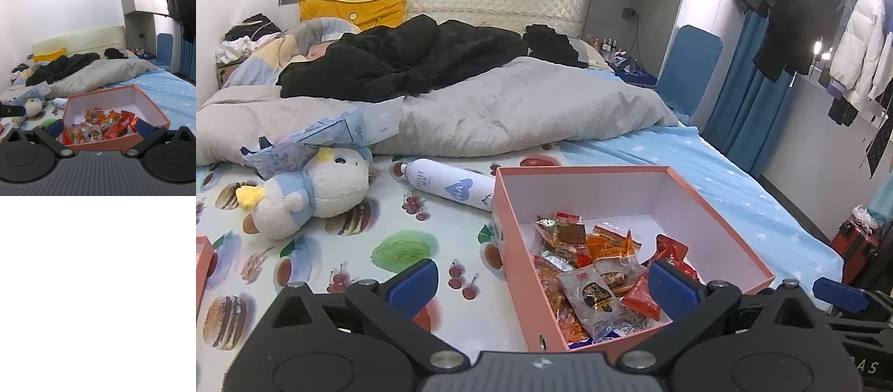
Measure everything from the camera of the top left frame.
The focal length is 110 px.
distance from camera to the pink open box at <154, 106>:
0.364 m.
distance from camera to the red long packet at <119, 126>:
0.392 m.
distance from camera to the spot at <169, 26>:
1.473 m.
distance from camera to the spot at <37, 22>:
1.593 m.
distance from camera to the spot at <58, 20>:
1.661 m.
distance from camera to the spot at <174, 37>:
1.593 m.
